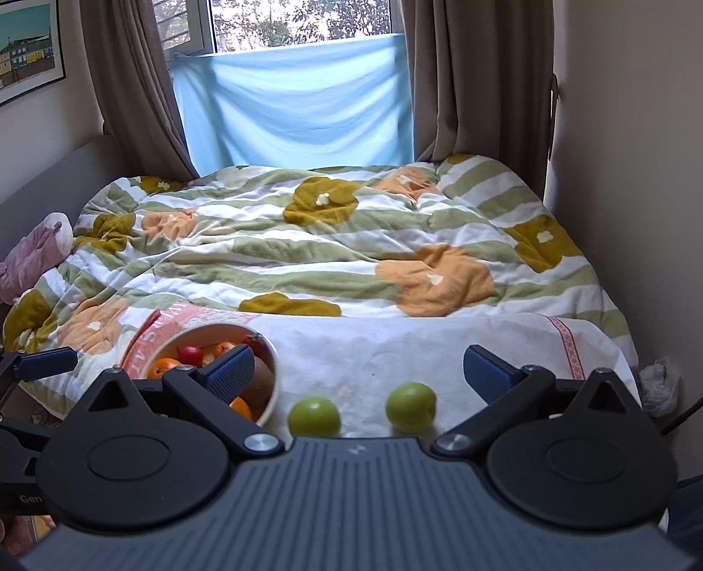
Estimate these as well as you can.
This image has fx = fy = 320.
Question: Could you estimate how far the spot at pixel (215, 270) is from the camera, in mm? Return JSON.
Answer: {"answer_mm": 876}

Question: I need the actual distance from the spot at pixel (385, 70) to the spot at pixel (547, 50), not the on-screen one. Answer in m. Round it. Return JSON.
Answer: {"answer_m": 0.72}

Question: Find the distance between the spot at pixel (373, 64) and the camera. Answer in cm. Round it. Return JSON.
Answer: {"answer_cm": 125}

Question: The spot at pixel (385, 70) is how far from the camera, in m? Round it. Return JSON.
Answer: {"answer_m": 1.26}

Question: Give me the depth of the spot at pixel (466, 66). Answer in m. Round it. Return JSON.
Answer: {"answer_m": 0.97}

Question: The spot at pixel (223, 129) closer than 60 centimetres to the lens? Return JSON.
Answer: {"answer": false}

